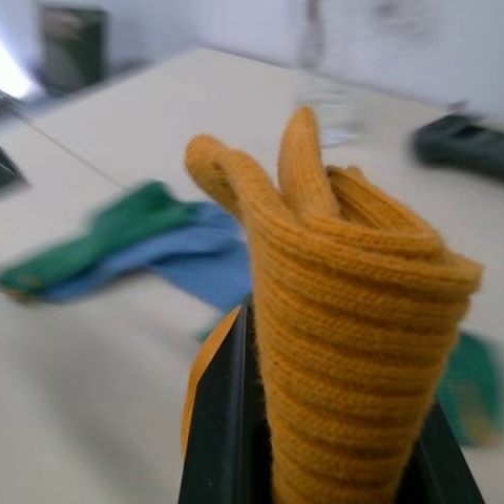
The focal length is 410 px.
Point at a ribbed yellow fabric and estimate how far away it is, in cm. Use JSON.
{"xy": [362, 293], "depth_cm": 5.2}
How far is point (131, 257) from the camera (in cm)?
38.2
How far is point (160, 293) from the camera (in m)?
0.363
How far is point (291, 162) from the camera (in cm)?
7.1
